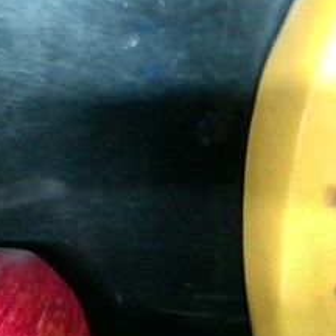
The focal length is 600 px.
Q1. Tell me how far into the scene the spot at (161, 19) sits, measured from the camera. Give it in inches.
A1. 7.2in.

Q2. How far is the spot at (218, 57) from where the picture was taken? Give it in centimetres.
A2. 18.5cm.

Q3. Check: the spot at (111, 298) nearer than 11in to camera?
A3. Yes.

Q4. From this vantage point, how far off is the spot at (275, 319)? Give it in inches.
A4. 6.7in.

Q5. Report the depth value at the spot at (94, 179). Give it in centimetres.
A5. 19.5cm.

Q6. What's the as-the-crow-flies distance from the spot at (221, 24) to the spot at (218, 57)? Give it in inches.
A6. 0.4in.

